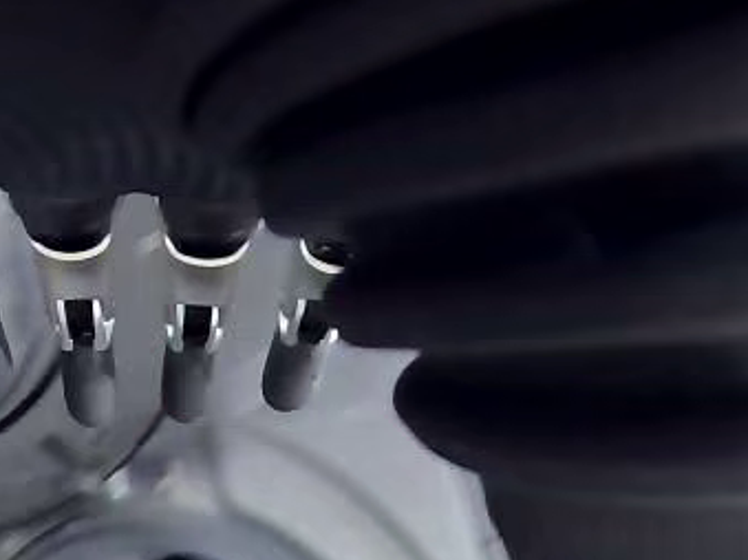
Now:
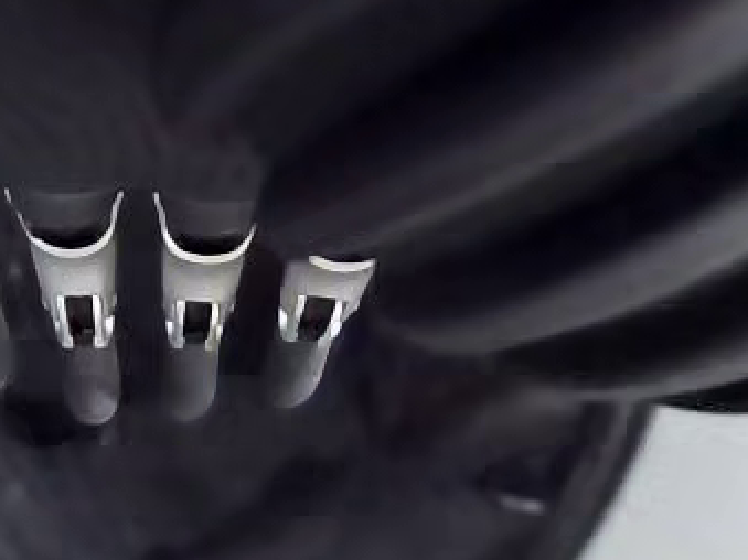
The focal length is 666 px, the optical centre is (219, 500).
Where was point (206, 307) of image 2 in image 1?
on the gripper
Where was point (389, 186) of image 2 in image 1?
on the gripper
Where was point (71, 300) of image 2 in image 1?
on the gripper
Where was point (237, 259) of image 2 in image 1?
on the gripper
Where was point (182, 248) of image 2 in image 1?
on the gripper
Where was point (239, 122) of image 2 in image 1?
on the gripper
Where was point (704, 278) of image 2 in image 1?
on the gripper
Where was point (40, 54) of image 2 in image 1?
on the gripper
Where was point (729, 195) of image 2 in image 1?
on the gripper
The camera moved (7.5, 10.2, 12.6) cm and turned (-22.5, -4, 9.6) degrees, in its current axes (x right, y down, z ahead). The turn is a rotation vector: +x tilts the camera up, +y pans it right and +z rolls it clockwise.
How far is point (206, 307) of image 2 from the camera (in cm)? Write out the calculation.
Match in image 1: it moves with the camera, so can't triangulate
Depth by eye ≈ 12.4 cm
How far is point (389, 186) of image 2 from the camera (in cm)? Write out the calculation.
Match in image 1: it moves with the camera, so can't triangulate
Depth by eye ≈ 6.0 cm
